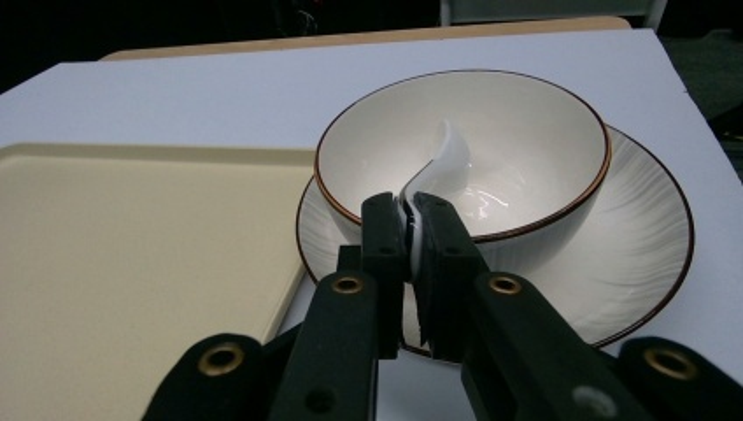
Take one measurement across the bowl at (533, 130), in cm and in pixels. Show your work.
Real span: about 10.9 cm
Edges: (322, 135), (598, 189)
Span in the image = sqrt((598 - 322)^2 + (189 - 135)^2) = 281 px
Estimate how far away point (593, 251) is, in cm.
18.1
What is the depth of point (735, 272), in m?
0.174
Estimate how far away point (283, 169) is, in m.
0.283
